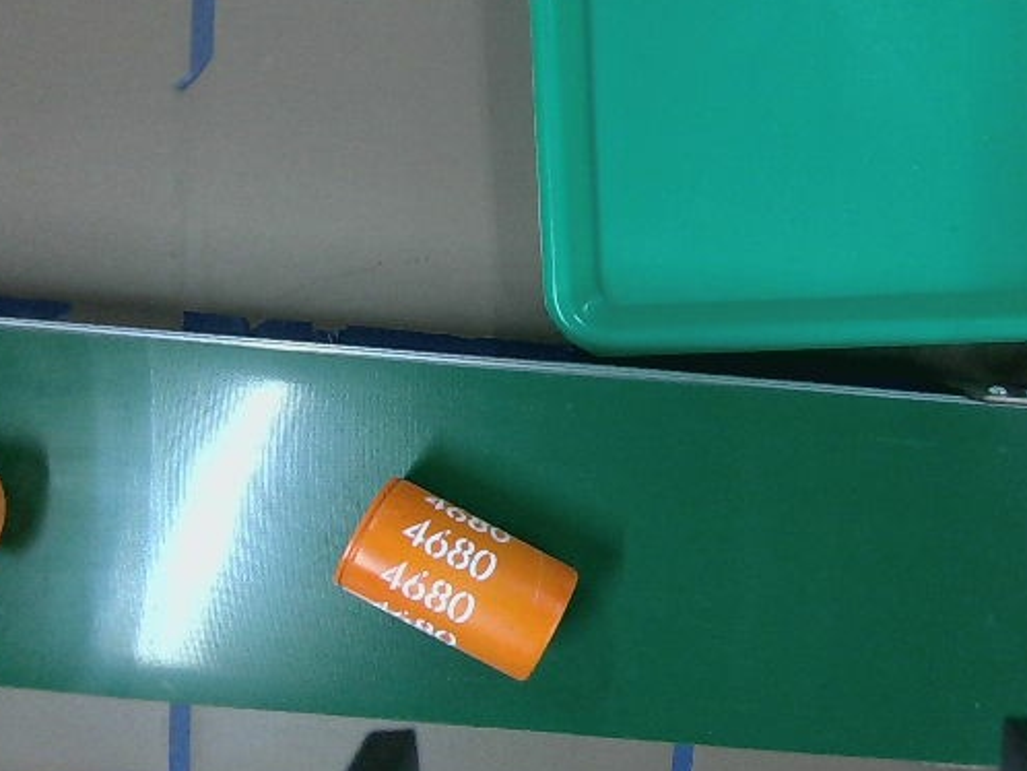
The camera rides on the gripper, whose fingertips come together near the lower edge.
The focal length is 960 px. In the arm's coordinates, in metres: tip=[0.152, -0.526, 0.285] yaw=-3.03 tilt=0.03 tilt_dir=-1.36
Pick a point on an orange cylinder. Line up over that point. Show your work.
Orange cylinder: at (429, 563)
Where the gripper would land: (667, 502)
Gap right in the picture ~ -0.091 m
Gap up in the picture ~ -0.018 m
Picture right, in the arm's axes = (cos(yaw), sin(yaw)) = (cos(-3.03), sin(-3.03)) = (-0.994, -0.111)
Picture up, in the arm's axes = (-sin(yaw), cos(yaw)) = (0.111, -0.994)
Move = gap right * picture right + gap up * picture up = -0.091 * (-0.994, -0.111) + (-0.018) * (0.111, -0.994) = (0.088, 0.028) m
Target = tip + move = (0.152, -0.526) + (0.088, 0.028) = (0.240, -0.498) m
Distance to move = sqrt(0.088**2 + 0.028**2) = 0.092 m
Lined up before moving (within 0.02 m)? 0.092 >= 0.02, so no
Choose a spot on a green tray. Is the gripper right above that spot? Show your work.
Green tray: at (832, 122)
Where the gripper would land: (667, 502)
Gap right in the picture ~ 0.076 m
Gap up in the picture ~ 0.157 m
Picture right, in the arm's axes = (cos(yaw), sin(yaw)) = (cos(-3.03), sin(-3.03)) = (-0.994, -0.111)
Picture up, in the arm's axes = (-sin(yaw), cos(yaw)) = (0.111, -0.994)
Move = gap right * picture right + gap up * picture up = 0.076 * (-0.994, -0.111) + 0.157 * (0.111, -0.994) = (-0.058, -0.164) m
Target = tip + move = (0.152, -0.526) + (-0.058, -0.164) = (0.094, -0.690) m
Distance to move = sqrt((-0.058)**2 + (-0.164)**2) = 0.174 m
Lined up (within 0.02 m)? 0.174 >= 0.02, so no
